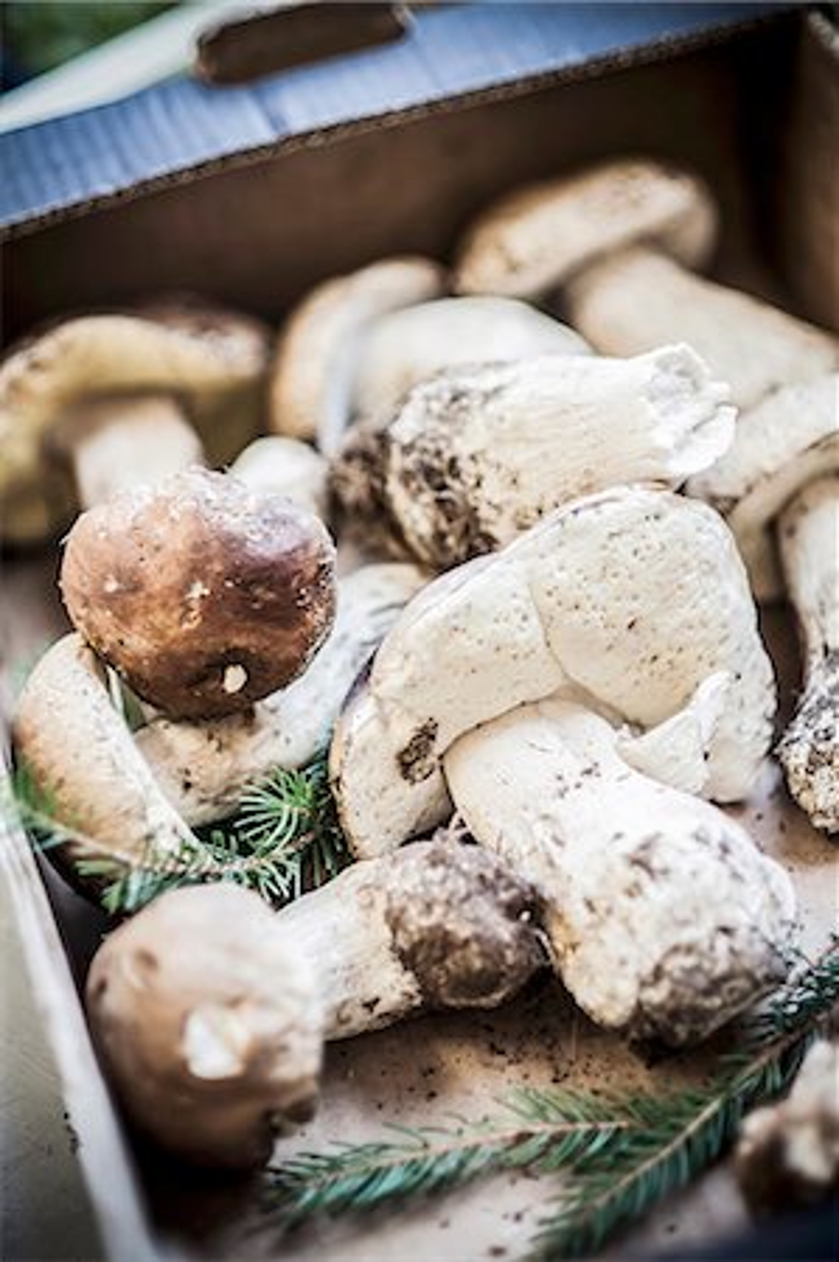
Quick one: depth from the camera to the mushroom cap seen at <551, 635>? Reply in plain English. The image puts the mushroom cap seen at <551, 635> at a depth of 25.9 inches.
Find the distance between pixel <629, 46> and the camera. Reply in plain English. From the viewpoint of this photo, pixel <629, 46> is 30.6 inches away.
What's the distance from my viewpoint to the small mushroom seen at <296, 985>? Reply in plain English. The depth at the small mushroom seen at <296, 985> is 23.0 inches.
